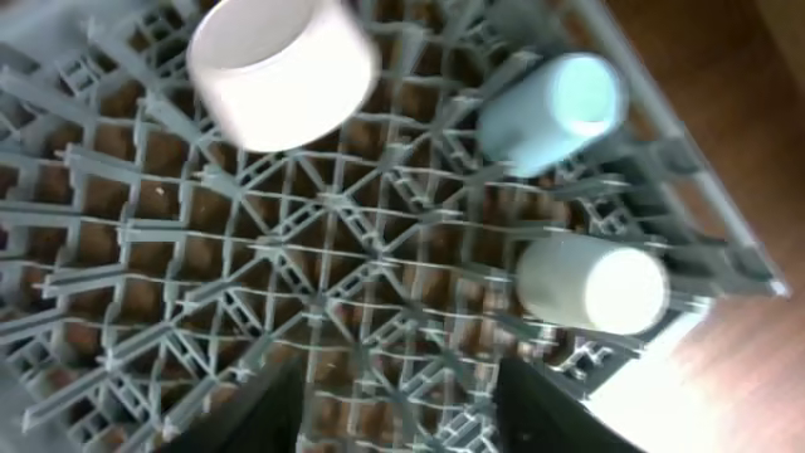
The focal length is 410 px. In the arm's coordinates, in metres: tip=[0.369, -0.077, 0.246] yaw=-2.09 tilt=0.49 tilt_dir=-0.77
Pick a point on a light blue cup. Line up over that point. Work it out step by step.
Light blue cup: pixel (562, 107)
Going straight down, the gripper lands at: (361, 281)
Gap right in the image ≈ 0.124 m
Gap up in the image ≈ 0.119 m
Image right, in the arm's axes = (cos(yaw), sin(yaw)) = (cos(-2.09), sin(-2.09)) = (-0.496, -0.868)
Image up, in the arm's axes = (-sin(yaw), cos(yaw)) = (0.868, -0.496)
Move = gap right × image right + gap up × image up = 0.124 × (-0.496, -0.868) + 0.119 × (0.868, -0.496) = (0.042, -0.167) m
Target = tip + move = (0.369, -0.077) + (0.042, -0.167) = (0.411, -0.244) m
Length of the move = √(0.042² + (-0.167)²) = 0.172 m
Lined up already (within 0.02 m)? 0.172 ≥ 0.02, so no
